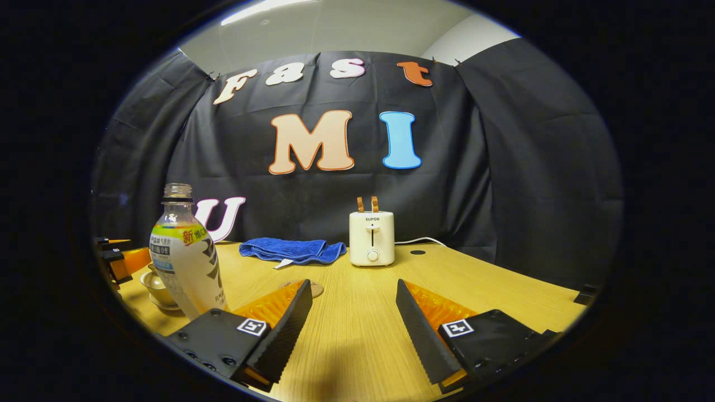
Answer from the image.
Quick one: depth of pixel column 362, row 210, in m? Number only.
0.616

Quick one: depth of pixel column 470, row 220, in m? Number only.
0.820

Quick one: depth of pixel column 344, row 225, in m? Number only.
0.797

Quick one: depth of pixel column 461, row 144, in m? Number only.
0.776

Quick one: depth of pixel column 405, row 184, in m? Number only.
0.795

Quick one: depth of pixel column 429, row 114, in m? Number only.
0.781

